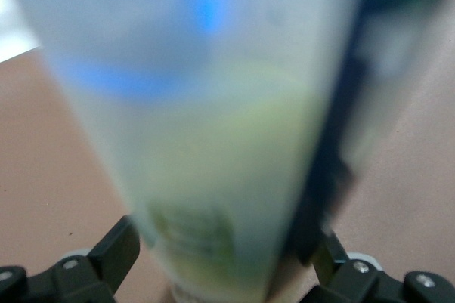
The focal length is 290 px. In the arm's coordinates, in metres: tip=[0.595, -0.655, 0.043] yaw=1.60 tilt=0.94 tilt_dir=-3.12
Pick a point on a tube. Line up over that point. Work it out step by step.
Tube: pixel (219, 130)
Spot straight below the gripper: (227, 247)
Offset right in the picture ≈ -0.011 m
Offset up in the picture ≈ 0.111 m
Picture right, in the arm's axes = (cos(yaw), sin(yaw)) = (cos(1.60), sin(1.60)) = (-0.029, 1.000)
Picture up, in the arm's axes = (-sin(yaw), cos(yaw)) = (-1.000, -0.029)
Move = offset right × picture right + offset up × picture up = -0.011 × (-0.029, 1.000) + 0.111 × (-1.000, -0.029) = (-0.111, -0.014) m
New position = tip + move = (0.595, -0.655) + (-0.111, -0.014) = (0.484, -0.669) m
Length of the move = √((-0.111)² + (-0.014)²) = 0.112 m
Lined up before moving (within 0.02 m)? 0.112 ≥ 0.02, so no
